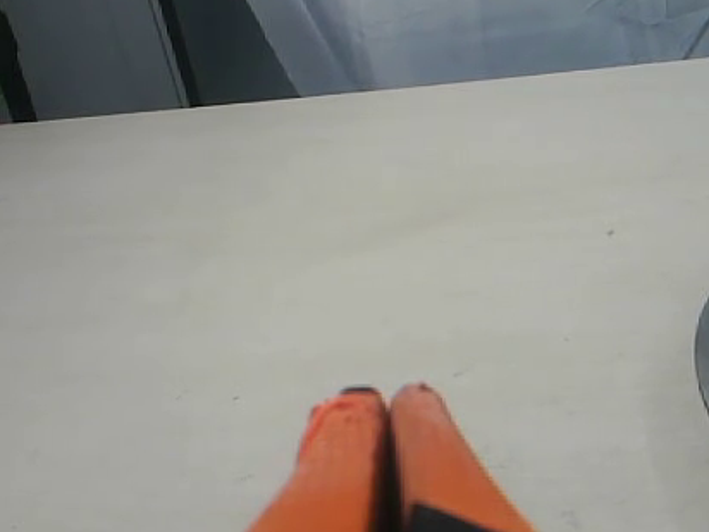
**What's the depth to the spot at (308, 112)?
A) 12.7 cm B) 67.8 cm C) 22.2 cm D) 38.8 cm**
B

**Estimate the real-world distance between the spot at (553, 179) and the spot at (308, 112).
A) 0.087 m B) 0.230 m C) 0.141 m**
B

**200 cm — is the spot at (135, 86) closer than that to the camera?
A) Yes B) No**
A

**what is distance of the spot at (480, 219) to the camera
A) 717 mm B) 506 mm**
B

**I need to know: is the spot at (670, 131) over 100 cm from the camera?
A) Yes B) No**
B

